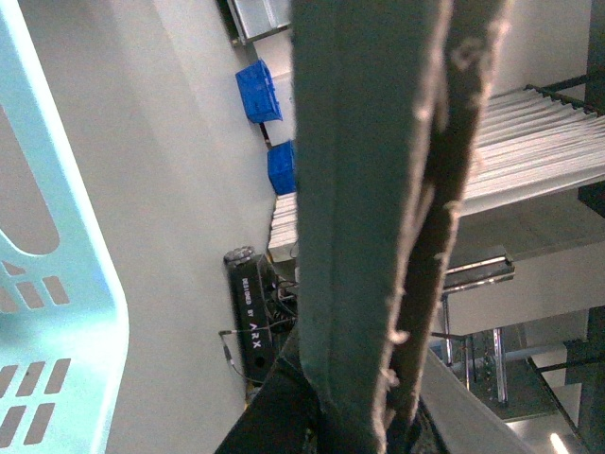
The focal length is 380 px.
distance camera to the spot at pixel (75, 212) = 8 in
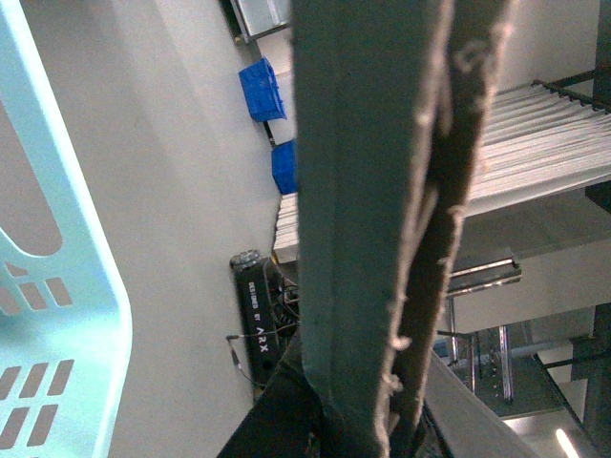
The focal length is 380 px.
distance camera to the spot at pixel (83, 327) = 10 in
